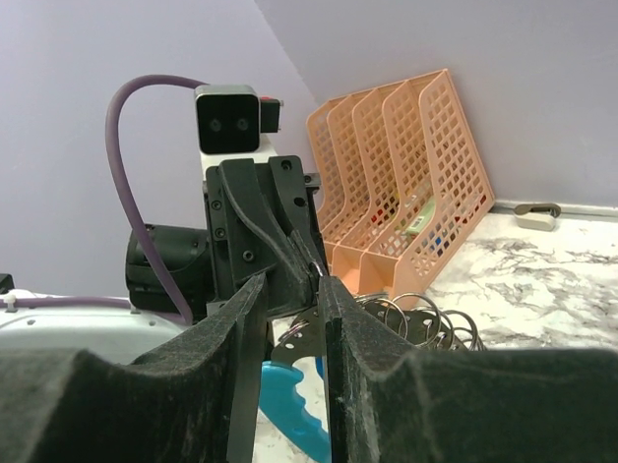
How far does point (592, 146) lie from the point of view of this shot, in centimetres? I'd estimate 55.1 centimetres.
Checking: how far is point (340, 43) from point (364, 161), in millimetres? About 232 millimetres, straight-line.
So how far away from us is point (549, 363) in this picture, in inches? The depth is 1.3 inches.
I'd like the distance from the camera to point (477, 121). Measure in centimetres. Point (477, 121) sits about 65.5 centimetres away.
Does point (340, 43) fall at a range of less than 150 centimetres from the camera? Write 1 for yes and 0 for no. 1
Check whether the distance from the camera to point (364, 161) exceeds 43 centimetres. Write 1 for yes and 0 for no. 1
